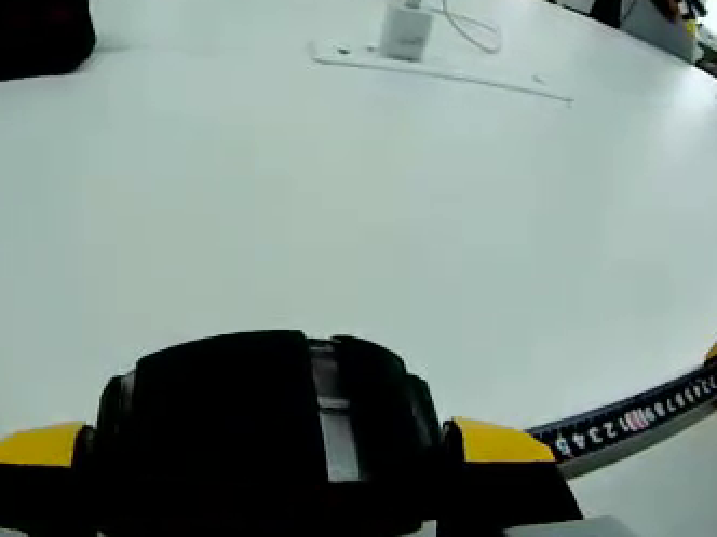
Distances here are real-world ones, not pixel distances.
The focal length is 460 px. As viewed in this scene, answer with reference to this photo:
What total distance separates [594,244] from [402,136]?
16.2 cm

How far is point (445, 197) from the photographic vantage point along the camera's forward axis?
28.7cm

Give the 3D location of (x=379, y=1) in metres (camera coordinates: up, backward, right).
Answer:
(0.391, -0.594, 0.044)

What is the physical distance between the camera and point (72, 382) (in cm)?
15.5

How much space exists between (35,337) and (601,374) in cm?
27.7

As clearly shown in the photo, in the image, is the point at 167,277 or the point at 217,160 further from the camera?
the point at 217,160

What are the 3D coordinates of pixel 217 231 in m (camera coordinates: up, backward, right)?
(0.018, -0.227, -0.072)

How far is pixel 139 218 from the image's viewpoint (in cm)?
22.0

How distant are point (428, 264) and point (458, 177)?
0.298ft

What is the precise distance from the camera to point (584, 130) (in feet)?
1.403

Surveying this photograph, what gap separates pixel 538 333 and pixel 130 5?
21.56 inches

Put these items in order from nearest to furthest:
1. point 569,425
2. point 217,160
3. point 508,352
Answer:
point 569,425
point 508,352
point 217,160

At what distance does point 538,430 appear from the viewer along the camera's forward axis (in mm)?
177

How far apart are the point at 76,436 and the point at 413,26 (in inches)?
17.43

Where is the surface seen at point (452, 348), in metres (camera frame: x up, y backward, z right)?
(-0.038, -0.211, 0.045)

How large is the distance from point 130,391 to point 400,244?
18.2 cm

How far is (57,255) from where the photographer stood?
0.627ft

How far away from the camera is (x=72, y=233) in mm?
202

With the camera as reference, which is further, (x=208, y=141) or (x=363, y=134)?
(x=363, y=134)

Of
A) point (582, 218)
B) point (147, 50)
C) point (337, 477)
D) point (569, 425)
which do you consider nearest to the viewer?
point (337, 477)

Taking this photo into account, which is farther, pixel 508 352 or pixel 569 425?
pixel 508 352

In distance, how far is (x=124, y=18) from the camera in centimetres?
40.4

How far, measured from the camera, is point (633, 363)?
0.747 ft
